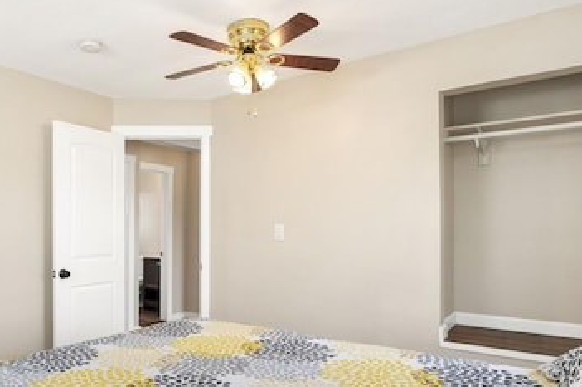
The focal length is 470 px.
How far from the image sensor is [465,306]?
4.23 meters

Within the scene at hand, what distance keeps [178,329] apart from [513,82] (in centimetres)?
239

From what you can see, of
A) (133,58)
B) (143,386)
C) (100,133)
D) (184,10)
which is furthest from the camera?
(100,133)

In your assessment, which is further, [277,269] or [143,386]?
[277,269]

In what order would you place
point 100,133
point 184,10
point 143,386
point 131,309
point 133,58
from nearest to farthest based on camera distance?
point 143,386, point 184,10, point 133,58, point 100,133, point 131,309

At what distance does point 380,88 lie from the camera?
11.1 ft

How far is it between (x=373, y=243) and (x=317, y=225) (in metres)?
0.43

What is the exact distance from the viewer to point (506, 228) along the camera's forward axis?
4.11 meters

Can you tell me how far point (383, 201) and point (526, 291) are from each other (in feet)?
5.06

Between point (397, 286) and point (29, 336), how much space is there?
2653 mm

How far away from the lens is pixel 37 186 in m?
3.29

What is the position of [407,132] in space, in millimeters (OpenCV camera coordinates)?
(715, -381, 3288)

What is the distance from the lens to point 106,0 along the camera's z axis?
2.34m

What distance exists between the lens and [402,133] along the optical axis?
3302mm

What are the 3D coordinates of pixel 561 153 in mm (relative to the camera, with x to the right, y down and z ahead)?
(1929, -265, 3934)

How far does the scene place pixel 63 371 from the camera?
1.58 m

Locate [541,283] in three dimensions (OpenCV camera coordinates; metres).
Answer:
(1.86, 0.71, 3.96)

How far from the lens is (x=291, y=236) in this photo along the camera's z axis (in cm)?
366

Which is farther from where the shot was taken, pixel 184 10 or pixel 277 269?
pixel 277 269

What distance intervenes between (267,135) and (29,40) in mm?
1830

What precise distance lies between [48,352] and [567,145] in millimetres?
3796

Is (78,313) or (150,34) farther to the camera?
(78,313)

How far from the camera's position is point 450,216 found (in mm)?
4057
